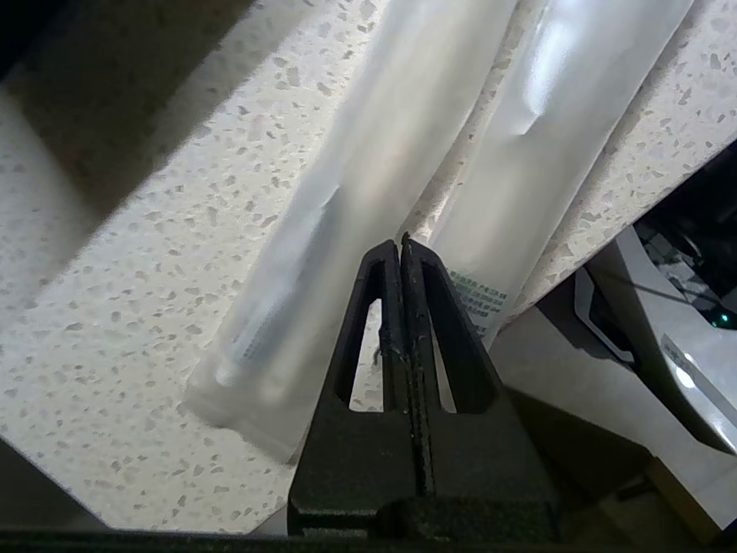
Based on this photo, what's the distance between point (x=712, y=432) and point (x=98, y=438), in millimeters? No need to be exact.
939 millimetres.

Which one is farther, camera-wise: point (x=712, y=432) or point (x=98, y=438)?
Point (x=712, y=432).

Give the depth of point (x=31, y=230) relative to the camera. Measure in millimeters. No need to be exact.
156 millimetres.

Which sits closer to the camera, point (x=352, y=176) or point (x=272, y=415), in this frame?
Point (x=352, y=176).

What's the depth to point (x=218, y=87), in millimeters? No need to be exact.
144 millimetres.

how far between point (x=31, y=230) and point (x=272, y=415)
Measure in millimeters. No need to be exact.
97 millimetres.

